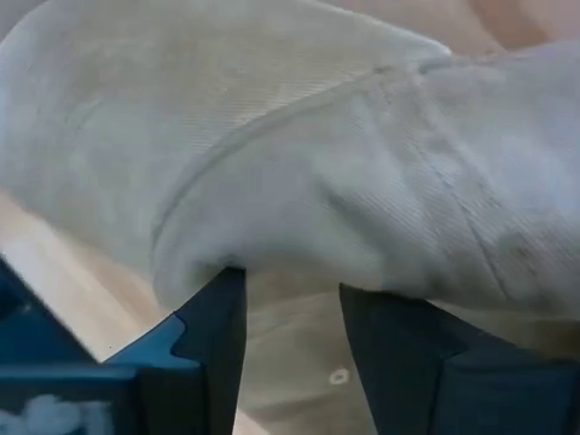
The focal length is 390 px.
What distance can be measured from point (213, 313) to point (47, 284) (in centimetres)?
26.3

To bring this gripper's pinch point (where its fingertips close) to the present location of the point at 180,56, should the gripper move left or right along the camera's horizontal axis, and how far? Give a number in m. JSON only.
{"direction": "left", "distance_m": 0.032}

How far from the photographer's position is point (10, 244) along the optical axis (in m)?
0.271

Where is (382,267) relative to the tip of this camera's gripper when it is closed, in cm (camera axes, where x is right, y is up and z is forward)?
(1.6, 0.8, -2.7)

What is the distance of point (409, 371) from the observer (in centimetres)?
7.1

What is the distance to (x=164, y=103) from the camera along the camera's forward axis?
102mm

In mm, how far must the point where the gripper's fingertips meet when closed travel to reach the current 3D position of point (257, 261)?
20

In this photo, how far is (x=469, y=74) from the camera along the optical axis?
0.279 feet

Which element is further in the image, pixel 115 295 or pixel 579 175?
pixel 115 295

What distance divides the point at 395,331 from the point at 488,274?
0.022 m

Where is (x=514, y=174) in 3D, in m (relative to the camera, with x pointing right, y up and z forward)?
(0.042, 0.008, 0.076)

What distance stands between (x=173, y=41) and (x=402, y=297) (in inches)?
3.42

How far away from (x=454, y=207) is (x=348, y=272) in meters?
0.025

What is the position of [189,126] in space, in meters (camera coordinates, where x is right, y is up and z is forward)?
(-0.026, 0.023, 0.098)

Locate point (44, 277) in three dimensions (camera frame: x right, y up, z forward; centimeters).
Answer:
(-17.9, -4.4, 27.4)

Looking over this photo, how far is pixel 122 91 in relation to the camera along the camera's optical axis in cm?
10.7

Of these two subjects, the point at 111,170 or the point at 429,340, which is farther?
the point at 111,170

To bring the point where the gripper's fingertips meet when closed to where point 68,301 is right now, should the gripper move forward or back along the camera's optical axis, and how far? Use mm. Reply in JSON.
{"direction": "forward", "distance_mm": 167}

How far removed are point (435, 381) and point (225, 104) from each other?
0.240ft

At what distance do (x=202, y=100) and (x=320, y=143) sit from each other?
34 millimetres

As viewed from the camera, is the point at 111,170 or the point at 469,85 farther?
the point at 111,170

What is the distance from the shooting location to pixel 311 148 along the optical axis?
0.085 metres

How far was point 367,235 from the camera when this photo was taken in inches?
3.19

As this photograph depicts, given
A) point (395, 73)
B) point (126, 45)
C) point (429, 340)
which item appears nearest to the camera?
point (429, 340)

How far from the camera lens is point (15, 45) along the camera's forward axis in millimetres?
114

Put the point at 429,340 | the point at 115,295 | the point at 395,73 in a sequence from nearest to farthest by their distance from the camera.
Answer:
the point at 429,340 < the point at 395,73 < the point at 115,295

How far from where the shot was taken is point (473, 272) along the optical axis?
7.9 centimetres
